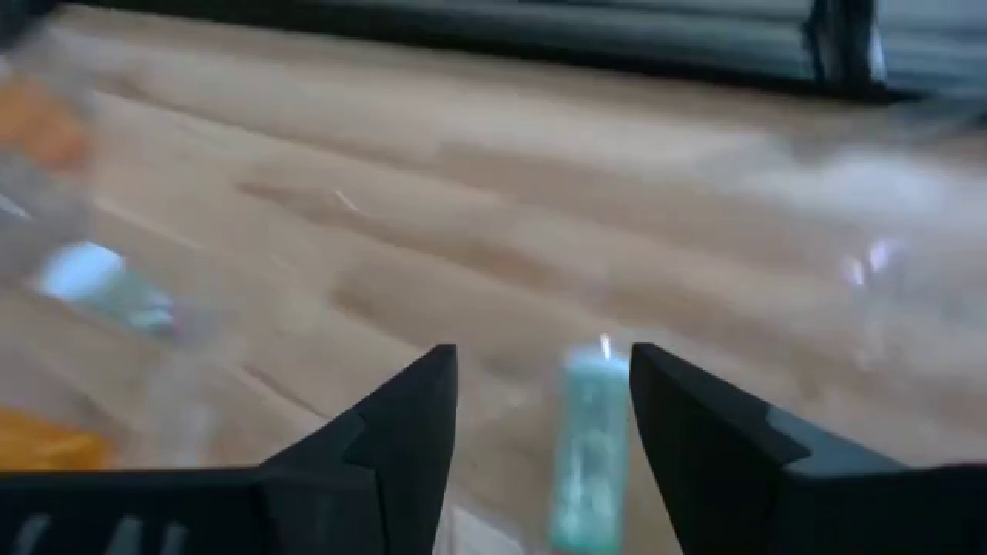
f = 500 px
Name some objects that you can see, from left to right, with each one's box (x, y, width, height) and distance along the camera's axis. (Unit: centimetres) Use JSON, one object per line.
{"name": "orange object", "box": [0, 409, 109, 61], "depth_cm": 22.4}
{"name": "orange object", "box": [0, 77, 91, 93], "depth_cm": 35.5}
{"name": "clear plastic bag", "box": [0, 26, 217, 444], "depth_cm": 26.5}
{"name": "green tube", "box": [551, 342, 78, 213], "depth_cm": 17.9}

